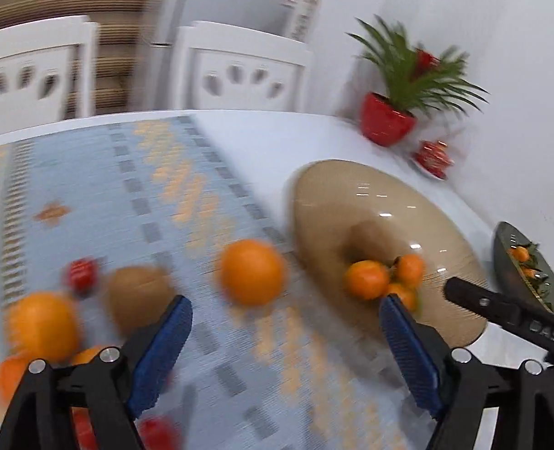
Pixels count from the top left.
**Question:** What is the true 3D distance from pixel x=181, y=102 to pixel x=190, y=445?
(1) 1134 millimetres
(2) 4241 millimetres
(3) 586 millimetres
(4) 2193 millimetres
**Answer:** 3

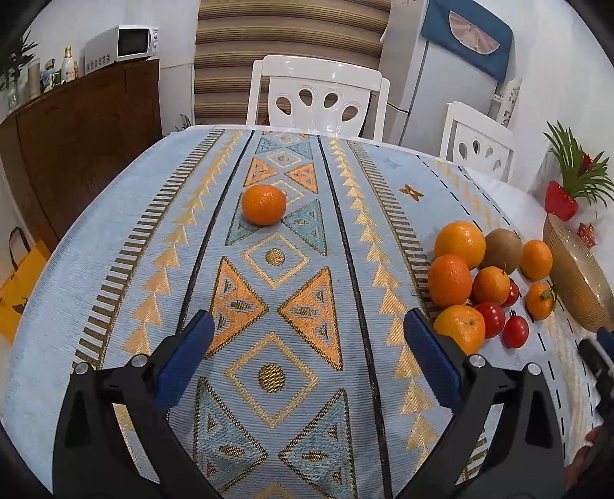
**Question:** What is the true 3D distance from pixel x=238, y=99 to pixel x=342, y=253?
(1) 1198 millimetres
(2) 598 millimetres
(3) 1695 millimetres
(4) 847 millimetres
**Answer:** 3

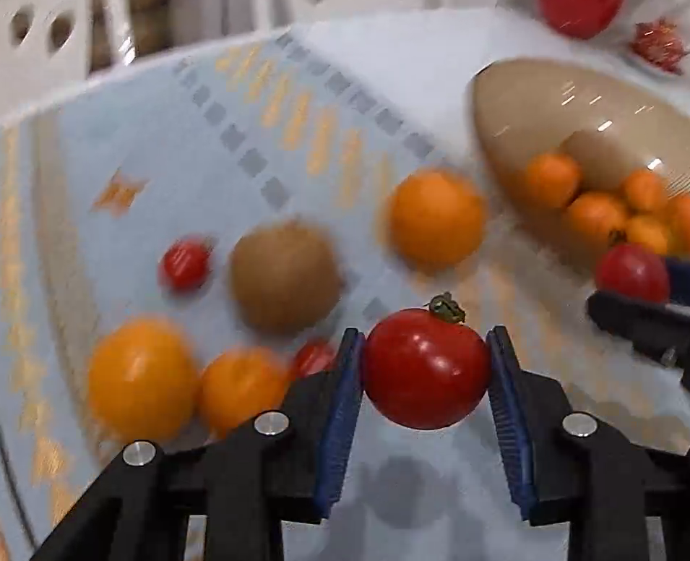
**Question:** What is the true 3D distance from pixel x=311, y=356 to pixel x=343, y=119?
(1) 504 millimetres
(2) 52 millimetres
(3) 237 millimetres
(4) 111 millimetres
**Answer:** 3

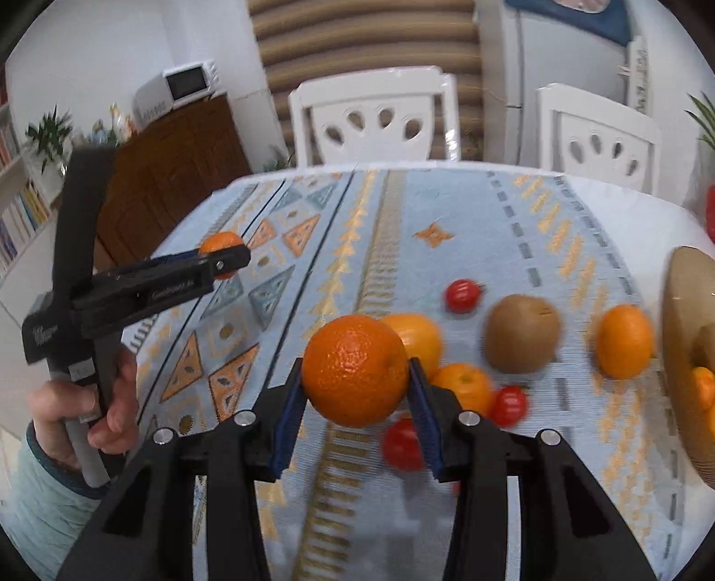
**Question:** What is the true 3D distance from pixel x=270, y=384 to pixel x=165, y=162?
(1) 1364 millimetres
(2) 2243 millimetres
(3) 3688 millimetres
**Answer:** 1

